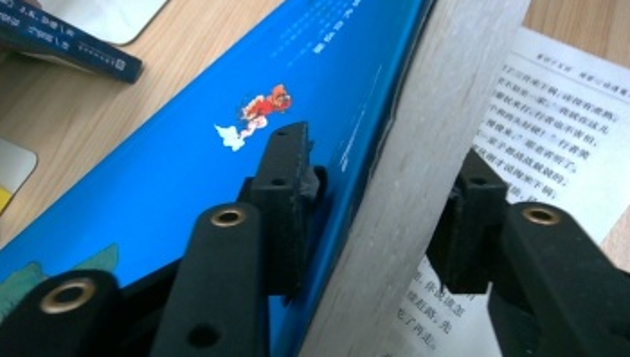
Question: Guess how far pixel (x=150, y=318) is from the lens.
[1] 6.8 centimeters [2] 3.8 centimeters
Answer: 1

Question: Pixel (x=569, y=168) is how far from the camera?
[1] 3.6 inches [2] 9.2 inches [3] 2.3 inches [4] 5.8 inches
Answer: 4

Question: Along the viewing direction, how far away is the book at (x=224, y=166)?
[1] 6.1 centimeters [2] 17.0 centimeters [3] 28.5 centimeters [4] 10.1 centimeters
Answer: 2

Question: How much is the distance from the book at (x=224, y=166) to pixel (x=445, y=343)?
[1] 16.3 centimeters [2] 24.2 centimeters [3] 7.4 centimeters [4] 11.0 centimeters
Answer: 4

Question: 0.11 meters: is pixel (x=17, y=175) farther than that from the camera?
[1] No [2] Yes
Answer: 2

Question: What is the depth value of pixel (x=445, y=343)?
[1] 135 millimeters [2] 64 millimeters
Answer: 1

